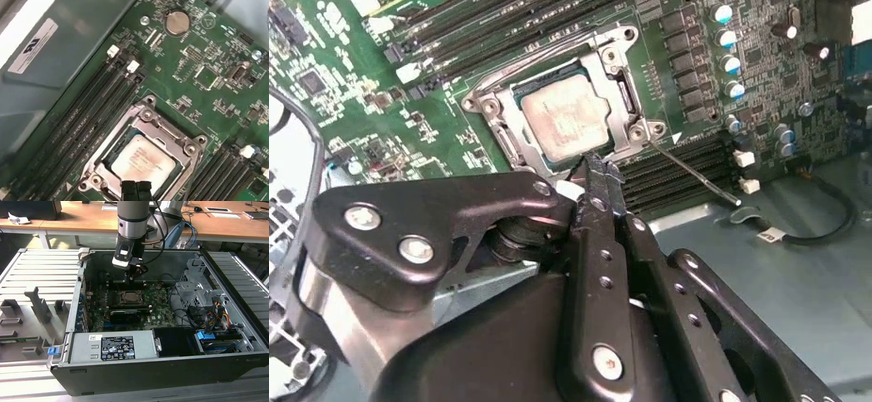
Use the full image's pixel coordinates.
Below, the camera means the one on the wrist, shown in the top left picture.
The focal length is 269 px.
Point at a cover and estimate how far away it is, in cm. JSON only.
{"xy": [172, 131], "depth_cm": 22.3}
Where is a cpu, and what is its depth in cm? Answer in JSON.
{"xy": [140, 161], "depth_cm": 22.1}
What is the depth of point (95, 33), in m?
0.202
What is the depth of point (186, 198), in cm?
22.5
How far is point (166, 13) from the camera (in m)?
0.226
